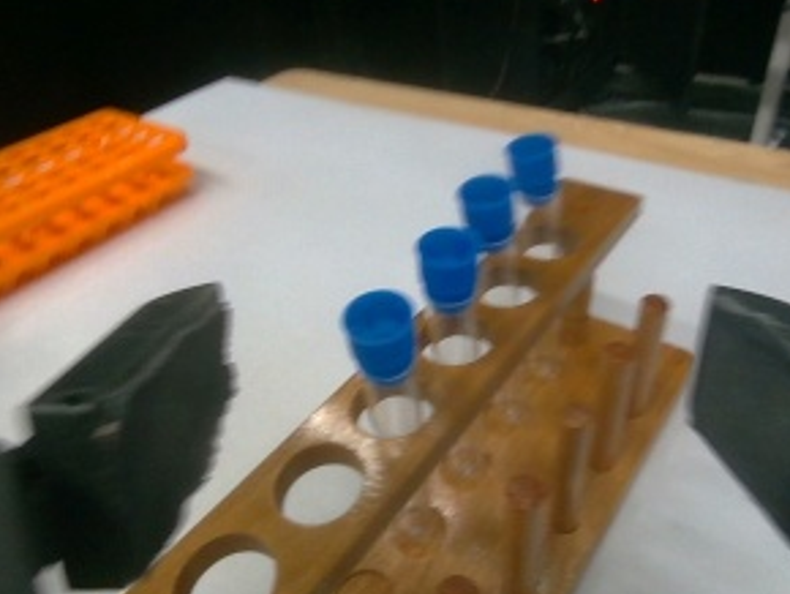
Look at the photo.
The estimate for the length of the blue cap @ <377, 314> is 0.02m.
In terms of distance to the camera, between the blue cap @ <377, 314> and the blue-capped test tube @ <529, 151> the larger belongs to the blue-capped test tube.
